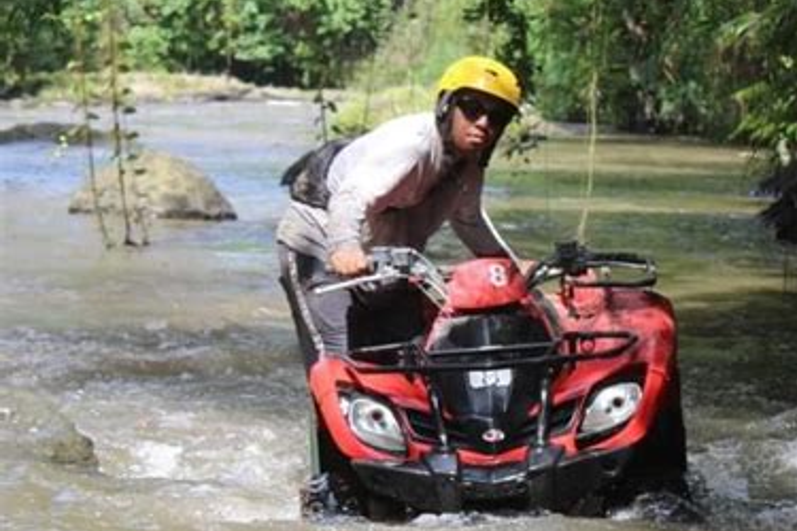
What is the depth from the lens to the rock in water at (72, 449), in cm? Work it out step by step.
Opposite edges: (45, 450), (96, 450)
Real size parallel to the image plane ≈ 21.3 cm
Size in the image = 96 - 45 = 51 px
Focal length ≈ 3230 px
Distance from the camera = focal length × real size / size in the image = 3230 × 21.3 / 51 = 1349.0 cm
